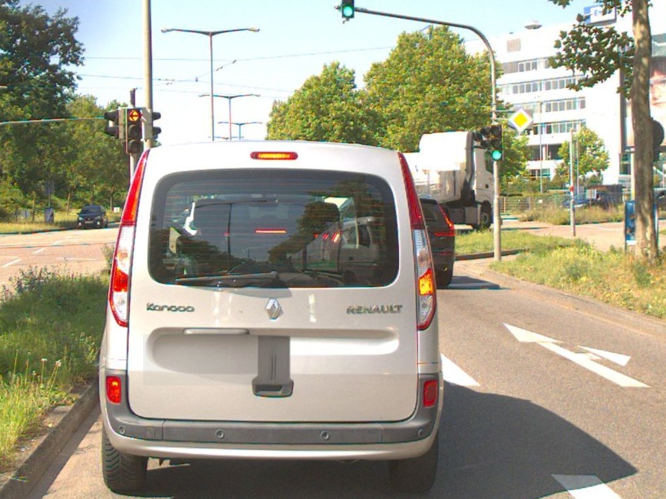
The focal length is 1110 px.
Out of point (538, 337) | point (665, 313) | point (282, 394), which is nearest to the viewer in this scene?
point (282, 394)

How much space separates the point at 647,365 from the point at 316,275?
21.1ft

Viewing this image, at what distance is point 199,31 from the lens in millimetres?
59016

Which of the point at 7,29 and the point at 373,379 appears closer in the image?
the point at 373,379

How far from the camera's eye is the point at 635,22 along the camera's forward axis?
19362 mm

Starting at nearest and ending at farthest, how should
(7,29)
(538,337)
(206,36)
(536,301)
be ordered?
(538,337) < (536,301) < (206,36) < (7,29)

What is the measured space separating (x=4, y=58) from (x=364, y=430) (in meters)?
70.4

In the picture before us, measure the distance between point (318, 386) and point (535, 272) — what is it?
624 inches

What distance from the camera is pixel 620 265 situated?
20.2m

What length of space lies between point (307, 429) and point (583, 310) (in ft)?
38.2

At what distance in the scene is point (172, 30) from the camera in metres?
58.8

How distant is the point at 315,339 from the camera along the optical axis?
5.34 meters

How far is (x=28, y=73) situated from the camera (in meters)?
71.9

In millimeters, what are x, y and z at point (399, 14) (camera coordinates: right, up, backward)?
(1472, 4986, -24636)

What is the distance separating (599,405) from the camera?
8601mm

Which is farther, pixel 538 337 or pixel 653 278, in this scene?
pixel 653 278

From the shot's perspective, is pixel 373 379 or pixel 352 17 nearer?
pixel 373 379

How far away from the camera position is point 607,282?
18.1 meters

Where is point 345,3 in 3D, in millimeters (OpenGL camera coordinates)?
(263, 5038, -23692)

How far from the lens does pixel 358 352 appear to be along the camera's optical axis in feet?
17.7

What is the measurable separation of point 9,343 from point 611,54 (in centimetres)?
1323

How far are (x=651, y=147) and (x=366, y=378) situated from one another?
15.2m

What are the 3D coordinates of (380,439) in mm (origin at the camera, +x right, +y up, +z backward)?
(220, -854, -5312)
